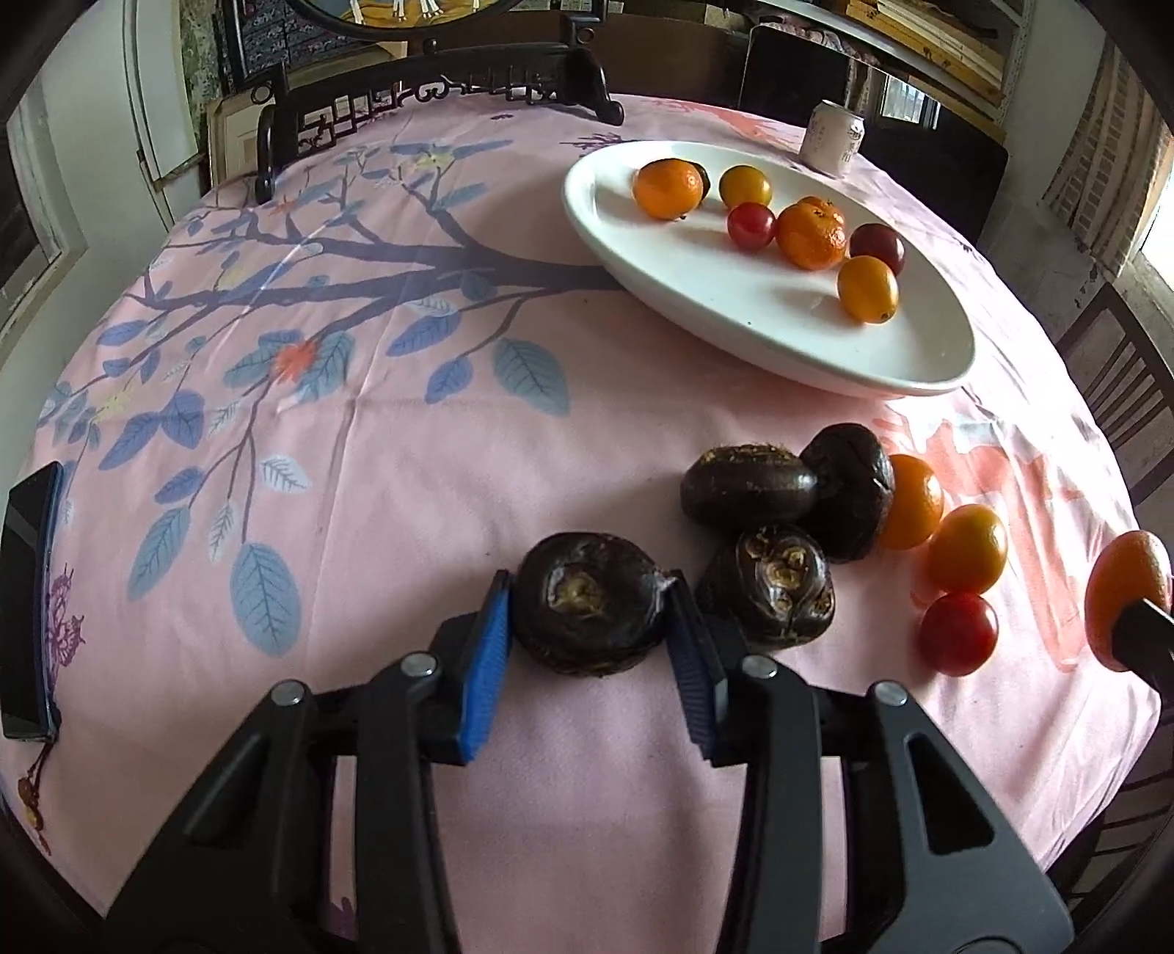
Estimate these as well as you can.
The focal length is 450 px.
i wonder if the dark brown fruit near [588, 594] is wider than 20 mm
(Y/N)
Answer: Y
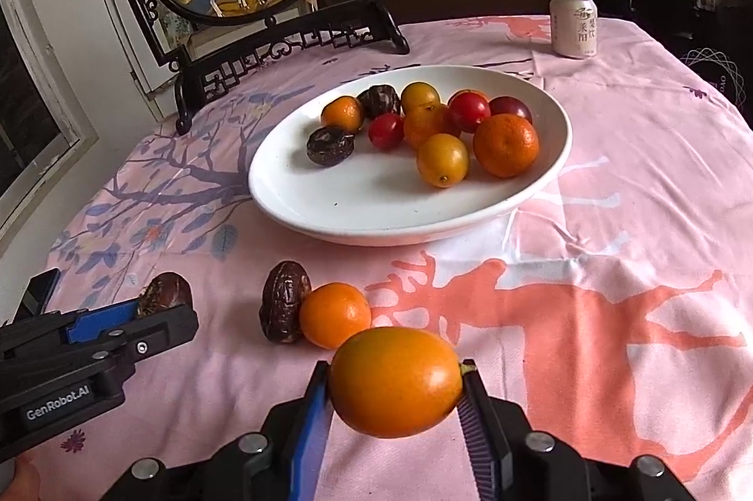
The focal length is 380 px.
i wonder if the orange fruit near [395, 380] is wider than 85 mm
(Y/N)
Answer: N
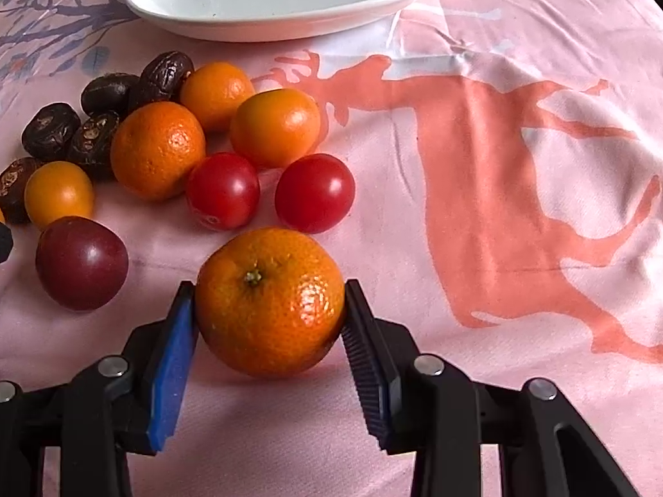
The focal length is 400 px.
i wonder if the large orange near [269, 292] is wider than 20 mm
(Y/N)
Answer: Y
